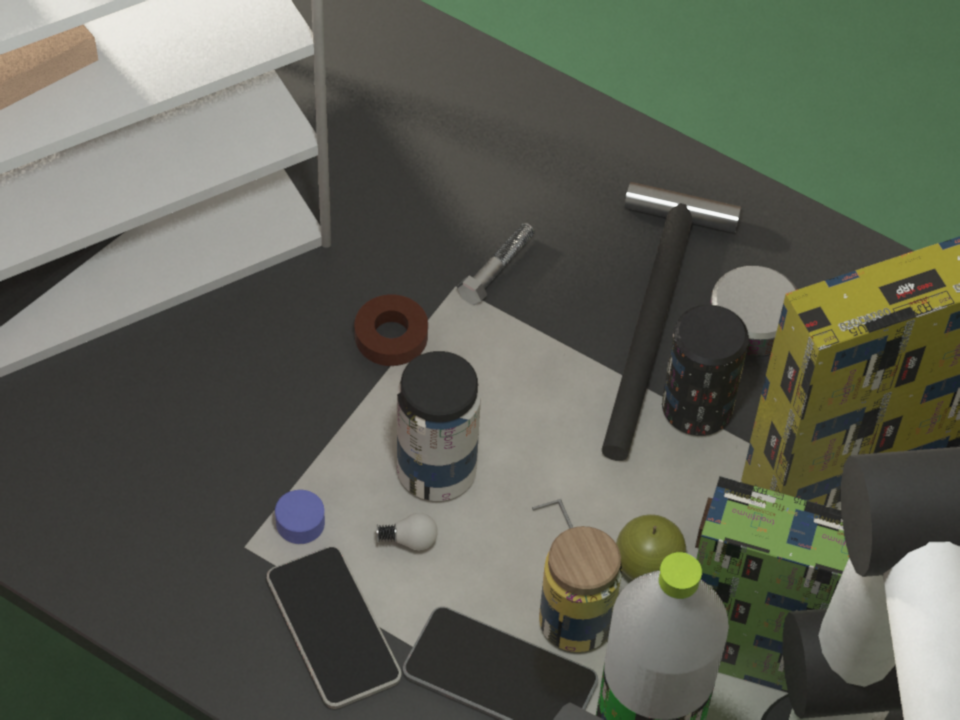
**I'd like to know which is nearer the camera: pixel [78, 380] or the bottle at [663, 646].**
The bottle at [663, 646]

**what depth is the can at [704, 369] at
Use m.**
2.03 m

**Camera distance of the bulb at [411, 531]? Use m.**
2.02 m

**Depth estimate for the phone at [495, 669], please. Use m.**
1.97 m

